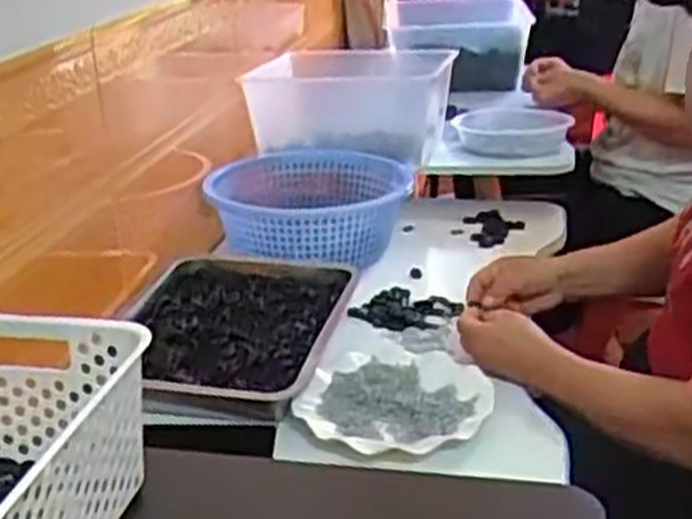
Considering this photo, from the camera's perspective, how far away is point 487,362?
981 millimetres

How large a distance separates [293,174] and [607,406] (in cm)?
74.0

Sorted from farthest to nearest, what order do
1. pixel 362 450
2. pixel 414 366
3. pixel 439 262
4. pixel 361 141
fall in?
1. pixel 361 141
2. pixel 439 262
3. pixel 414 366
4. pixel 362 450

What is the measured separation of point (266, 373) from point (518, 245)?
58.6cm

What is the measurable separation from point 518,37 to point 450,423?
58.18 inches

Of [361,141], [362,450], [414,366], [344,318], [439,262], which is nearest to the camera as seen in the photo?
[362,450]

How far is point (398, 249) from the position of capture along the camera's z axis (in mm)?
1342

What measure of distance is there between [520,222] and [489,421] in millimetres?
598

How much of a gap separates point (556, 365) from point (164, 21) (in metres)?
0.734

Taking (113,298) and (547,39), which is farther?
(547,39)

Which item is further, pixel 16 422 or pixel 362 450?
pixel 362 450

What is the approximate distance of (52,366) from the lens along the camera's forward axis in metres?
0.680

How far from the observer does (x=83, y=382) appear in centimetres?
67.4

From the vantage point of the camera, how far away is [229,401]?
921 mm

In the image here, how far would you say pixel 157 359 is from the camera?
3.343 feet

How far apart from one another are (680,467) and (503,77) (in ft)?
4.650

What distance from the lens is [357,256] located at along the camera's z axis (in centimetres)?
127.2

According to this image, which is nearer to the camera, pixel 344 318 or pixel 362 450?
pixel 362 450

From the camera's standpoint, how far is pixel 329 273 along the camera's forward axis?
119.7 cm

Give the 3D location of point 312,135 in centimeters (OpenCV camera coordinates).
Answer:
(-6.0, -22.1, 170.3)

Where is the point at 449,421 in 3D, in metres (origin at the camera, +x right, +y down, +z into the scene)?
(0.096, 0.150, 0.899)

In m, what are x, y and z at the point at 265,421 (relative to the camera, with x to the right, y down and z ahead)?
(-0.077, 0.155, 0.921)

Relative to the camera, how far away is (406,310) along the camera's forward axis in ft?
3.822
